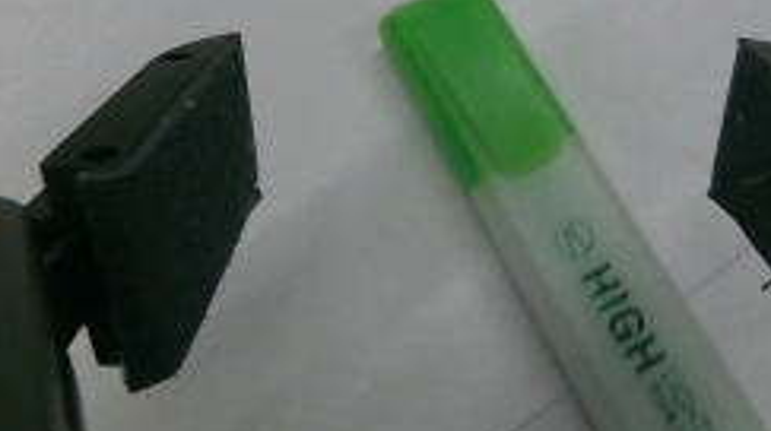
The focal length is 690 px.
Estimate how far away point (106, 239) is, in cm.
7.3
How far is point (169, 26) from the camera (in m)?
0.147
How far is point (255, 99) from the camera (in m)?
0.143
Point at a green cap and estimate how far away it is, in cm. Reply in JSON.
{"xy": [490, 106], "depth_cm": 12.9}
